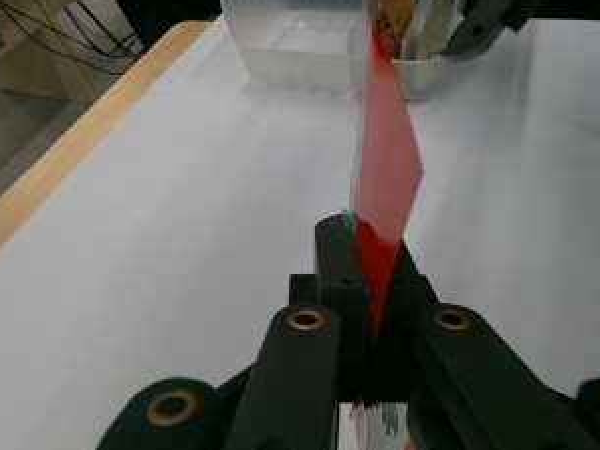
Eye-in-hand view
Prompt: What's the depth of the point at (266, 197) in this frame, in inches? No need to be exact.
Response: 15 in.

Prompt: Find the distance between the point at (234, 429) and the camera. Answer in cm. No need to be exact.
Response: 5 cm.

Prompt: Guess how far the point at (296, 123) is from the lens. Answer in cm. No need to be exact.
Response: 43 cm.

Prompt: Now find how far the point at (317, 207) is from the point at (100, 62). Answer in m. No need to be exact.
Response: 1.66 m.

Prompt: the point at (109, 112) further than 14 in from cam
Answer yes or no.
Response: Yes.

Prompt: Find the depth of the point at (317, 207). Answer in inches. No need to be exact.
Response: 14 in.

